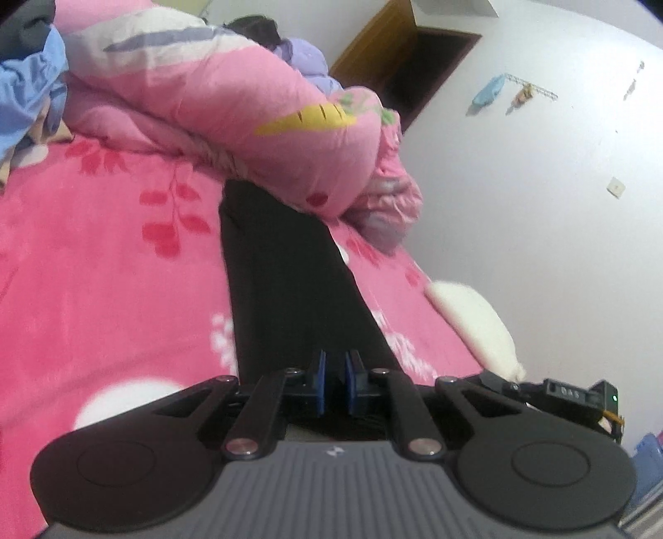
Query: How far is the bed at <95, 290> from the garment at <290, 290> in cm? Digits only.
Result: 22.3
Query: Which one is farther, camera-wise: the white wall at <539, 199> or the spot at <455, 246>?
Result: spot at <455, 246>
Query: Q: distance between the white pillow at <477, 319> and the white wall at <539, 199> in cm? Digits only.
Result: 104.6
